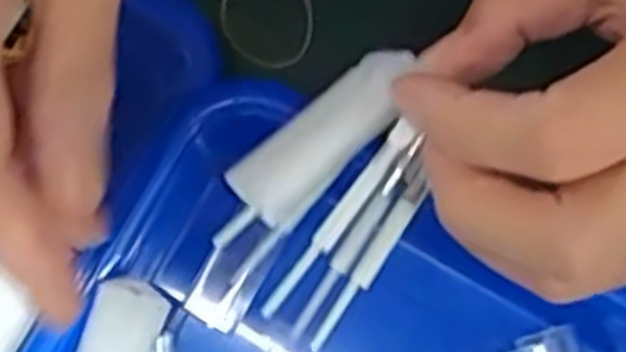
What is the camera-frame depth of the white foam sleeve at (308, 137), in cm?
26.5
